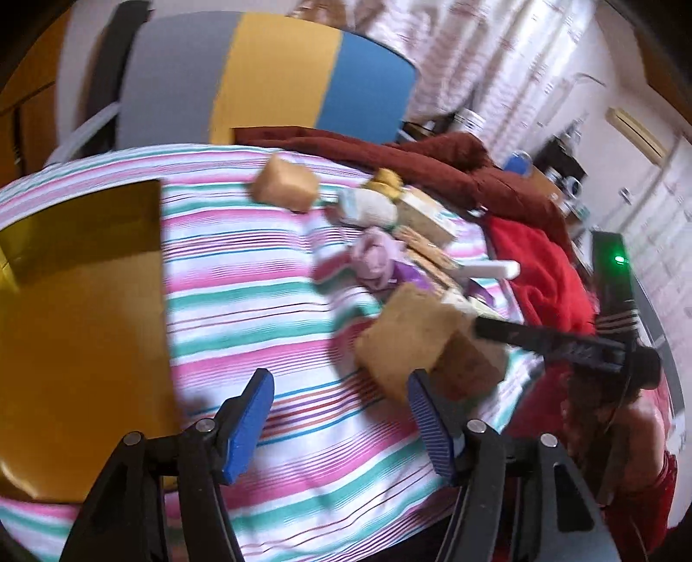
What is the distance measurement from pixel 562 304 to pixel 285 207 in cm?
45.8

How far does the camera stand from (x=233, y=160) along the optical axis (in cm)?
34.4

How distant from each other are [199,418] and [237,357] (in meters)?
0.055

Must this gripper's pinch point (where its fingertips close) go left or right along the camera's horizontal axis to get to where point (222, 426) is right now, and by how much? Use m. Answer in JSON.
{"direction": "left", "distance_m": 0.038}

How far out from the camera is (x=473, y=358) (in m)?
0.218

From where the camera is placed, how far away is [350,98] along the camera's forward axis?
77.5 centimetres

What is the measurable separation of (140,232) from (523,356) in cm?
50.0

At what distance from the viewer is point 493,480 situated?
0.159ft

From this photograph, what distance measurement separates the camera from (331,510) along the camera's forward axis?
13.8cm

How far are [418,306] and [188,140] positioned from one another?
92.7cm

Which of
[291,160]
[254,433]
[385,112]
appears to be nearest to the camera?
[254,433]

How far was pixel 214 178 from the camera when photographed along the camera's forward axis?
0.996 feet

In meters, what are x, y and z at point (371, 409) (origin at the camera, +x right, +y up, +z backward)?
(0.024, -0.085, -0.197)

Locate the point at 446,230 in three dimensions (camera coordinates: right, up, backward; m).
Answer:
(0.151, 0.102, -0.348)

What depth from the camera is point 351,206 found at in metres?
0.309

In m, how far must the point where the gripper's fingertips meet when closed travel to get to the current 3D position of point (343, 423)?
0.074

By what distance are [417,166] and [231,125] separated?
670 millimetres

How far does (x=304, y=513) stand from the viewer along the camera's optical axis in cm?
13.1

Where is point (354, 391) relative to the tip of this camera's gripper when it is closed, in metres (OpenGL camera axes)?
(0.011, -0.036, -0.070)

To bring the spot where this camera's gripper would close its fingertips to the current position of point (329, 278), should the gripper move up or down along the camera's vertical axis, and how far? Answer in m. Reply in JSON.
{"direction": "up", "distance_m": 0.059}

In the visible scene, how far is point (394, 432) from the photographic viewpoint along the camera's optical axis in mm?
191

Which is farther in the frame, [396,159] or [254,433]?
[396,159]

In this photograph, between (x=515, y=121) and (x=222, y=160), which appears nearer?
(x=222, y=160)

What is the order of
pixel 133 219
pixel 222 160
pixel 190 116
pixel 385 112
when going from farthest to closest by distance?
1. pixel 385 112
2. pixel 190 116
3. pixel 222 160
4. pixel 133 219

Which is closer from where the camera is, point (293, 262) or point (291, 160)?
point (293, 262)

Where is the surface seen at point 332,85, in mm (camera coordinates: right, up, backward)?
(-27, 774, -718)

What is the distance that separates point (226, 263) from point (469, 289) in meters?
0.308
